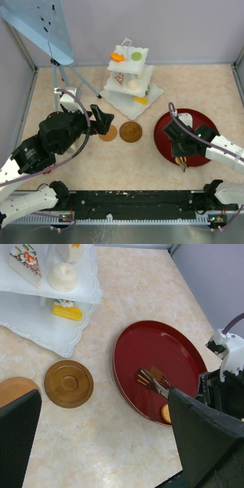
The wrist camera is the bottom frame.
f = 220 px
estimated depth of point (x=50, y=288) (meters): 0.398
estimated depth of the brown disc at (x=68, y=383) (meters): 0.479
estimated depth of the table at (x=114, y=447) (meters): 0.473
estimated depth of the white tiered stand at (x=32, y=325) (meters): 0.496
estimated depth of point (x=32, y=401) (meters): 0.128
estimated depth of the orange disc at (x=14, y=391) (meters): 0.421
